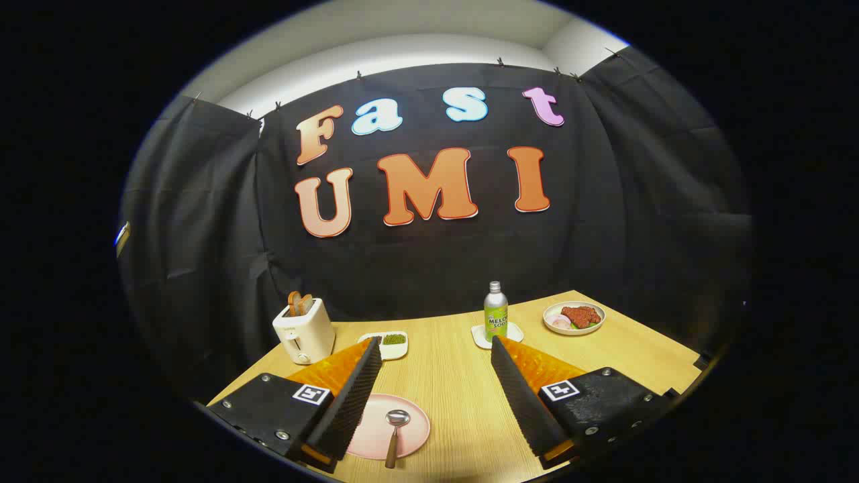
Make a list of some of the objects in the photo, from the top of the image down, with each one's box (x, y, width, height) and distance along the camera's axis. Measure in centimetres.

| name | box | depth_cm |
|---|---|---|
| blue letter | [442, 87, 46, 35] | 69.3 |
| purple letter | [523, 87, 41, 40] | 66.8 |
| blue letter | [352, 99, 51, 37] | 72.1 |
| orange letter | [296, 105, 48, 61] | 74.3 |
| orange letter | [507, 147, 43, 65] | 76.2 |
| orange letter | [377, 148, 101, 78] | 76.4 |
| orange letter | [295, 168, 58, 69] | 80.6 |
| green bottle | [484, 281, 24, 62] | 50.5 |
| white toaster | [272, 299, 63, 65] | 45.6 |
| red meat | [561, 307, 39, 22] | 49.8 |
| white coaster | [471, 322, 52, 28] | 55.0 |
| white coaster | [358, 331, 50, 29] | 53.4 |

